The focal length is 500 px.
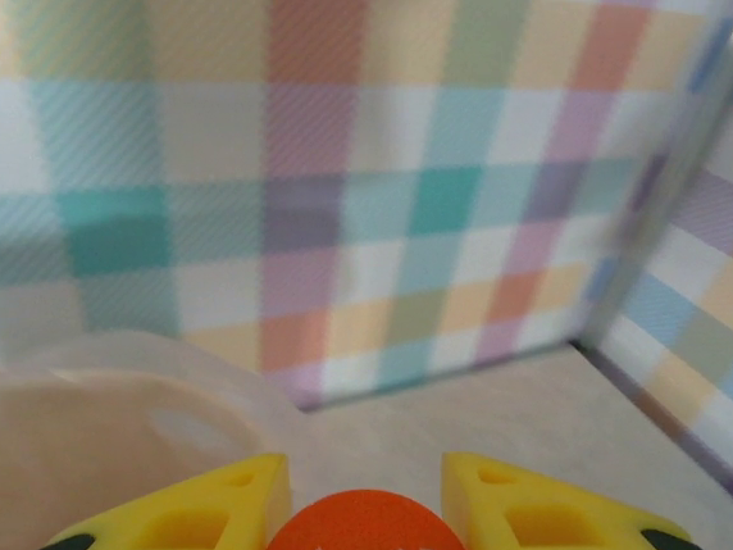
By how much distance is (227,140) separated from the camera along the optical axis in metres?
0.445

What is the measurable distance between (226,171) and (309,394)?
34.7 cm

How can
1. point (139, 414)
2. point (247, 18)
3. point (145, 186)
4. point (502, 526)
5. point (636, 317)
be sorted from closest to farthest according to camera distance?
point (502, 526)
point (139, 414)
point (247, 18)
point (145, 186)
point (636, 317)

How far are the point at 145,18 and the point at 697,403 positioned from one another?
867 mm

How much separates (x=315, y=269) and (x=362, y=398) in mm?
245

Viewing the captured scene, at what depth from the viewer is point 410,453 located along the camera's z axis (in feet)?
2.139

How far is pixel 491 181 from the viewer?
610 mm

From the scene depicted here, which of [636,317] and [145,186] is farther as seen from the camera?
[636,317]

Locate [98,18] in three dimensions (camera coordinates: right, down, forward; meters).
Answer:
(-0.190, -0.182, 0.356)

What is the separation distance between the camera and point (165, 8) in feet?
1.213

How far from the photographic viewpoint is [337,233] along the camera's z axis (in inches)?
21.83

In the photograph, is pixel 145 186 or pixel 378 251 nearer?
pixel 145 186

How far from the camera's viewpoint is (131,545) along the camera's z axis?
60 millimetres

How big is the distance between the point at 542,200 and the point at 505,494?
648 mm

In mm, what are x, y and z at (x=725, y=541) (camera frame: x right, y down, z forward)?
(443, 329, 611)

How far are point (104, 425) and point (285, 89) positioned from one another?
303mm

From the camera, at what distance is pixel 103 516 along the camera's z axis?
6.6 centimetres

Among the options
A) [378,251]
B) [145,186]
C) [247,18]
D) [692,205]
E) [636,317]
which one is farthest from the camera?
[636,317]

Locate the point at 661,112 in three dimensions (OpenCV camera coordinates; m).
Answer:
(0.392, -0.216, 0.672)

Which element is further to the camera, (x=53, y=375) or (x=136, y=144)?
(x=136, y=144)

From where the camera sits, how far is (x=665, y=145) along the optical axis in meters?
0.715

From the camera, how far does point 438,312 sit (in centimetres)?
70.7

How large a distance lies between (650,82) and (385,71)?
375mm
